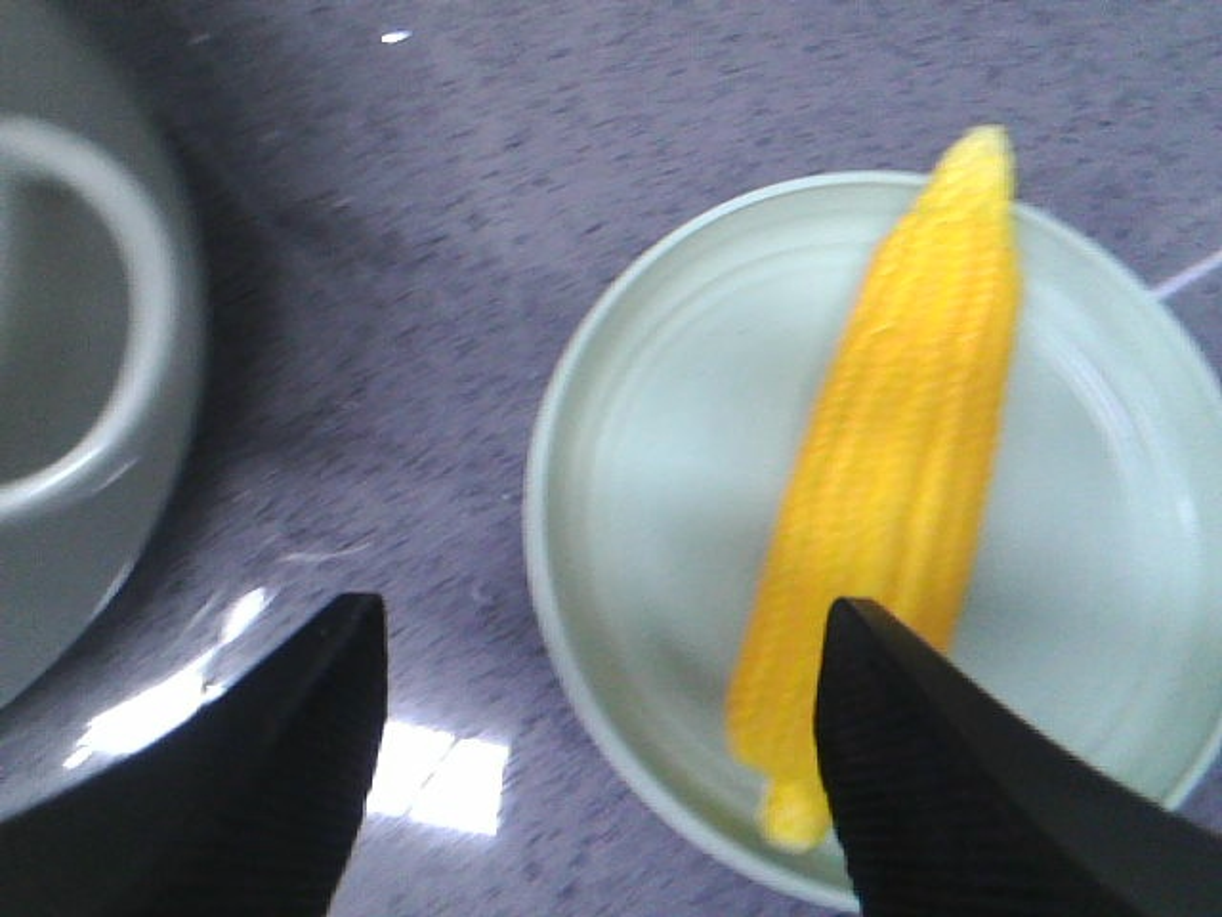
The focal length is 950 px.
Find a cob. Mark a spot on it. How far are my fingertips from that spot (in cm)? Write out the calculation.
Where the fingertips would meet: pixel (611, 666), depth ≈ 12.0 cm
Cob: pixel (898, 459), depth ≈ 23.0 cm
Ahead = object depth - fingertip depth = 23.0 - 12.0 = 11.0 cm
Right of the fingertips ≈ 6.9 cm
Down from the fingertips ≈ -2.3 cm
Distance = sqrt(ahead^2 + right^2 + down^2) = sqrt(11.0^2 + 6.9^2 + (-2.3)^2) = 13.2 cm
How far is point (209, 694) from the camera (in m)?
0.27
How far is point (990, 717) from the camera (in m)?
0.09
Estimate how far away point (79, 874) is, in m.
0.06
